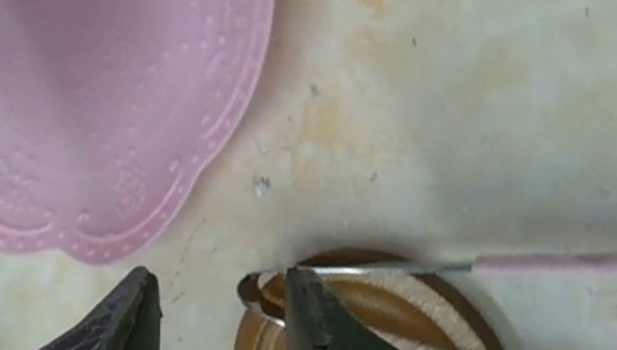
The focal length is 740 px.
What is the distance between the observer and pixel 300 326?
0.368ft

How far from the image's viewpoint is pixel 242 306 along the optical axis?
0.982 ft

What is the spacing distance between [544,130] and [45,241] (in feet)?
0.73

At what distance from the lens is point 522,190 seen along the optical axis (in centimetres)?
23.6

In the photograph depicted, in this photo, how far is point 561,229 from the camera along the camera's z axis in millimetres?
231

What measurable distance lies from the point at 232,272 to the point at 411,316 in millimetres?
82

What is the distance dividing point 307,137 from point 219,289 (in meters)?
0.08

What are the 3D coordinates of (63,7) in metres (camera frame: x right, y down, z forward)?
(-0.110, -0.075, 0.323)

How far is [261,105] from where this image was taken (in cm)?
28.2

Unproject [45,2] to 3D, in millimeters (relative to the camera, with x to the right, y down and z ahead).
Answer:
(-121, -79, 330)

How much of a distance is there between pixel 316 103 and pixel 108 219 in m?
0.11

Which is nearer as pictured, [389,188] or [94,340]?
[94,340]

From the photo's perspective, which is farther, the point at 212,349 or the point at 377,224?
the point at 212,349

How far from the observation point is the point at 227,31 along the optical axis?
0.28 m

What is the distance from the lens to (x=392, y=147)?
0.26 m

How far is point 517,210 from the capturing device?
0.24m

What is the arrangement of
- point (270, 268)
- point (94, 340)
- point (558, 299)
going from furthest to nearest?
point (270, 268), point (558, 299), point (94, 340)

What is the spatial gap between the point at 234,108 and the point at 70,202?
115 mm

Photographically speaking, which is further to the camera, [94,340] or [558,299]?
[558,299]

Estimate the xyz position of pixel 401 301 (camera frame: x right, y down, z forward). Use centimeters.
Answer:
(3.1, 4.3, 25.2)

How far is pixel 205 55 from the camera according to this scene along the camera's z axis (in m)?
0.28

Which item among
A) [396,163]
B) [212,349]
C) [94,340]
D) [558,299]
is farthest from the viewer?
[212,349]
